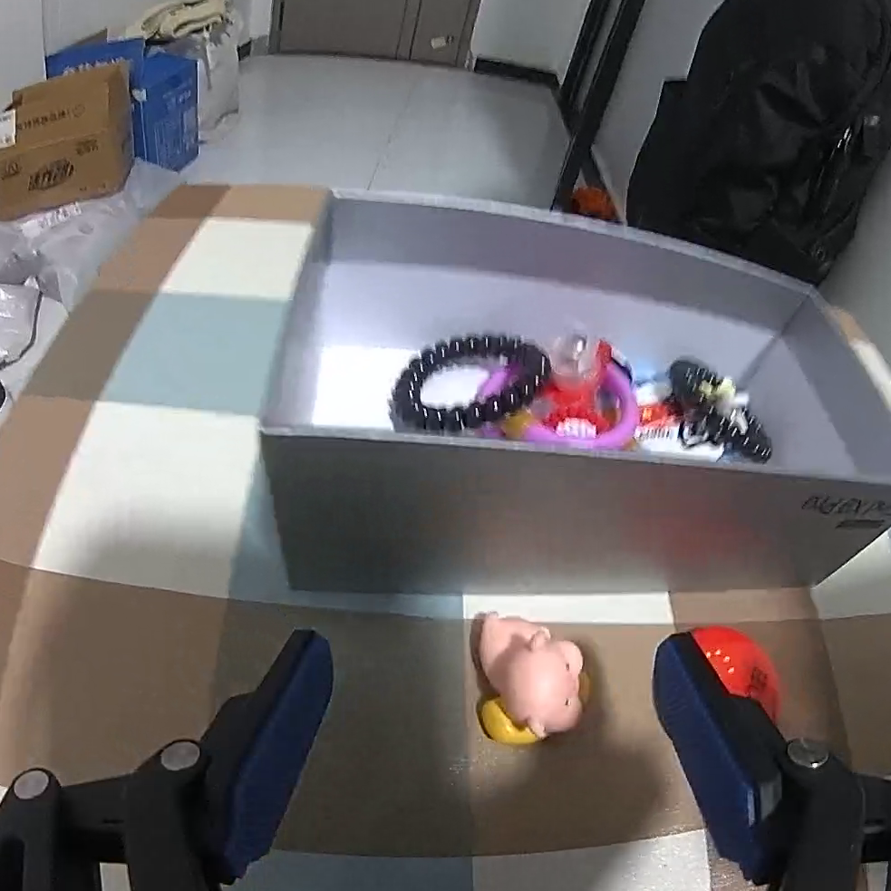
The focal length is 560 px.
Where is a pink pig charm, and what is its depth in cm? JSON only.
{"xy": [534, 669], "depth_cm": 12.0}
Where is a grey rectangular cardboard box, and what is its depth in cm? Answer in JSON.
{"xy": [378, 509], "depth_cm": 11.1}
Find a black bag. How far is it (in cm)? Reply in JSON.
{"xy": [760, 153], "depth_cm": 36.2}
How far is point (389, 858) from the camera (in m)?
0.11
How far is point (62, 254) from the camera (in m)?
0.61
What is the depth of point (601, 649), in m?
0.15
